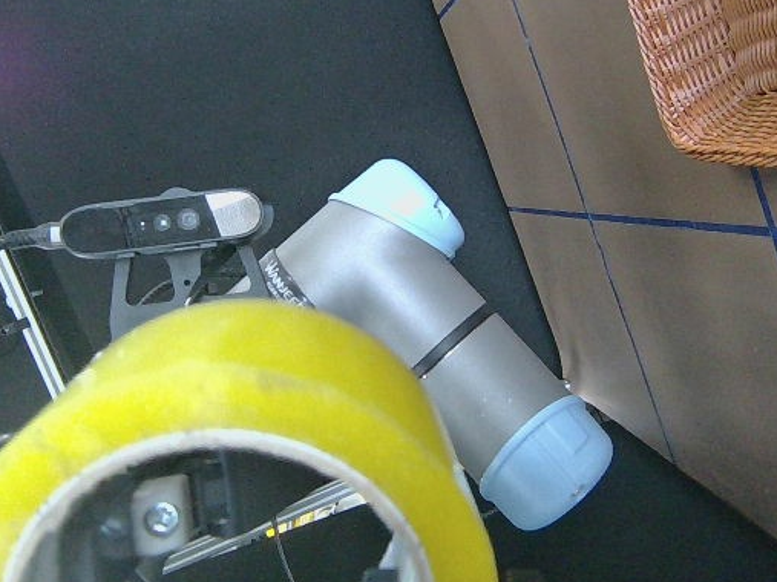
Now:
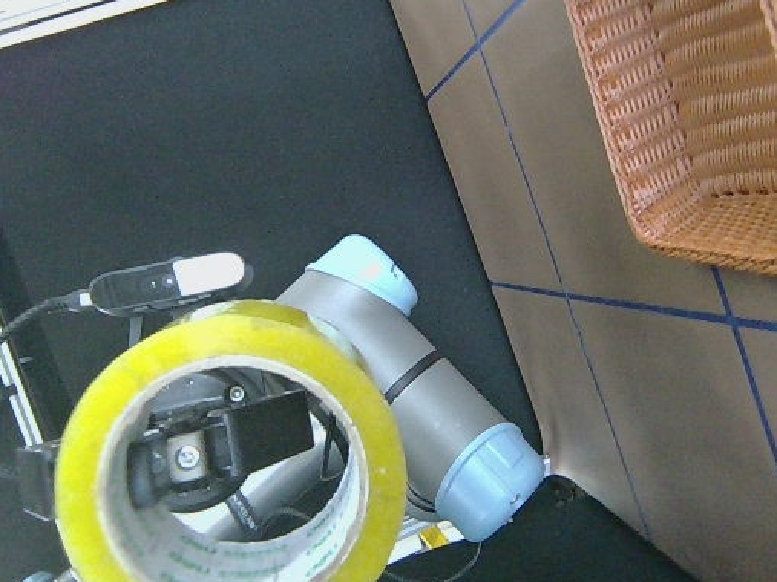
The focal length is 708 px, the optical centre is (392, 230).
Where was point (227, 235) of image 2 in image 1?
[235, 162]
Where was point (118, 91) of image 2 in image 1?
[115, 15]
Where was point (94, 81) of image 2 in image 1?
[89, 5]
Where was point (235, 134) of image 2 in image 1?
[239, 58]
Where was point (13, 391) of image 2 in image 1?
[25, 324]
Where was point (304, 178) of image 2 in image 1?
[312, 103]
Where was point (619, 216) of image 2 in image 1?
[650, 127]
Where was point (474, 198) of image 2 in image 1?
[490, 119]
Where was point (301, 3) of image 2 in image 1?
out of view
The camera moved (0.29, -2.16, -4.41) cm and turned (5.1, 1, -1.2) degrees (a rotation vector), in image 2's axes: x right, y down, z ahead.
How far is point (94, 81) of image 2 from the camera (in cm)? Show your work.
Match in image 1: (89, 5)
Lens distortion: small
Without the rotation = (89, 5) rotated by (-5.1, -1, 1.2) degrees = (86, 65)
Parallax in y = 65 - 81 = -16 px
Pixels from centre = 65 - 230 = -165 px
Depth = (focal length · move down - pixels from centre · move ahead) / parallax = (708 · (-2.16) - (-165) · (-4.41)) / (-16) = (-1529.28 - 727.65) / (-16) = -2256.93 / (-16) = 141.1 cm
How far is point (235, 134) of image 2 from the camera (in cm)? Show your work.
Match in image 1: (239, 58)
Lens distortion: small
Without the rotation = (239, 58) rotated by (-5.1, -1, 1.2) degrees = (232, 120)
Parallax in y = 120 - 134 = -14 px
Pixels from centre = 120 - 230 = -110 px
Depth = (focal length · move down - pixels from centre · move ahead) / parallax = (708 · (-2.16) - (-110) · (-4.41)) / (-14) = (-1529.28 - 485.1) / (-14) = -2014.38 / (-14) = 143.9 cm
